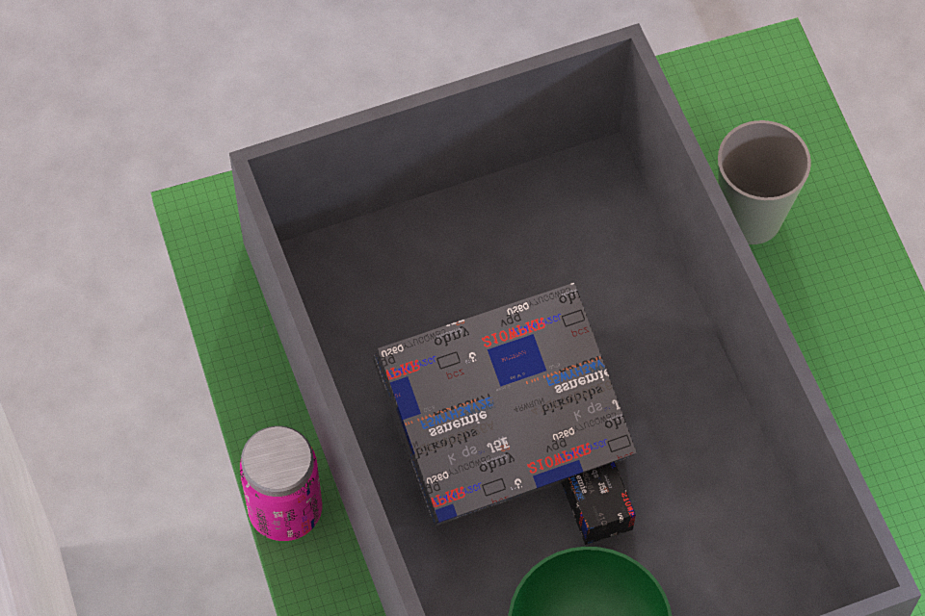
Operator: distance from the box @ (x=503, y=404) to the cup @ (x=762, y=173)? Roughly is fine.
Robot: roughly 0.4 m
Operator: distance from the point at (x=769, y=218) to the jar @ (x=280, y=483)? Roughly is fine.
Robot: roughly 0.5 m
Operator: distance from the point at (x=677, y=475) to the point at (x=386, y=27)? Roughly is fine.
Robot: roughly 1.4 m
